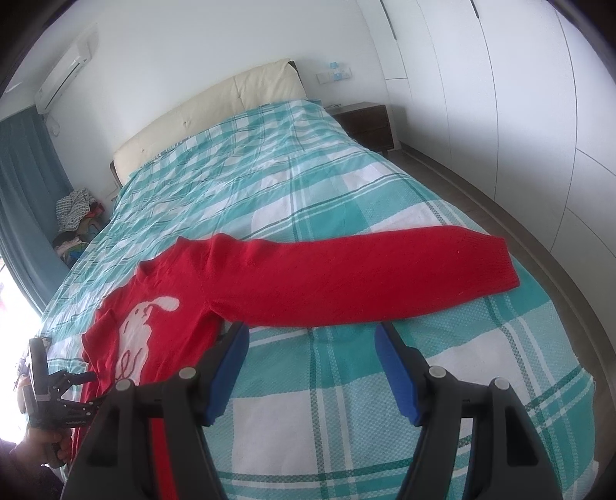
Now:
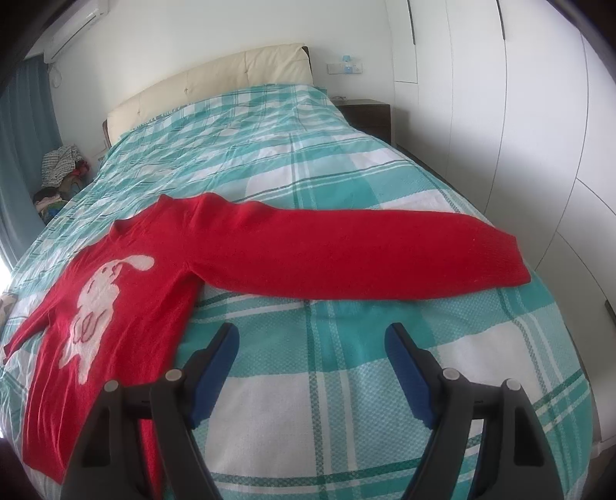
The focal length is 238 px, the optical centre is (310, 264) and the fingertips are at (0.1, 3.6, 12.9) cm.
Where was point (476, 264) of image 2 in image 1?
[461, 277]
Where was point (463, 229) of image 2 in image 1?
[447, 241]
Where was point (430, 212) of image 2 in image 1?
[415, 229]
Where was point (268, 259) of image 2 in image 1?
[274, 293]
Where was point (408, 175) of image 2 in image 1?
[396, 191]
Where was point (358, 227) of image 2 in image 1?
[350, 253]
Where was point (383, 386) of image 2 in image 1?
[371, 398]
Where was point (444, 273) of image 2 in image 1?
[428, 289]
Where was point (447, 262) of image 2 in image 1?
[431, 278]
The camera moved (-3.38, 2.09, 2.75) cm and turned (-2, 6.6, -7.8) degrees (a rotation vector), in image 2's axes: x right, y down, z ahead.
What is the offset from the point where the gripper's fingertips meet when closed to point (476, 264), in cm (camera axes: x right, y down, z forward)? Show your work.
Match in image 1: (461, 277)
Lens distortion: too large to triangulate
Estimated depth ~ 17.0 cm
Right of the camera ~ 14.5 cm
Down from the camera ~ 0.0 cm
Offset = (right, down, depth) - fingertips = (14.5, 0.0, 17.0) - (0.1, 3.6, 12.9) = (14.4, -3.6, 4.1) cm
Is that point where the fingertips would close? no
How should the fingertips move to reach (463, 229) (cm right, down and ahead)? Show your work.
Match in image 1: (447, 241)
Lens distortion: too large to triangulate
Estimated depth ~ 19.2 cm
Right of the camera ~ 14.7 cm
Down from the camera ~ -3.4 cm
Offset = (right, down, depth) - fingertips = (14.7, -3.4, 19.2) - (0.1, 3.6, 12.9) = (14.6, -7.0, 6.3) cm
Is that point where the fingertips would close? no
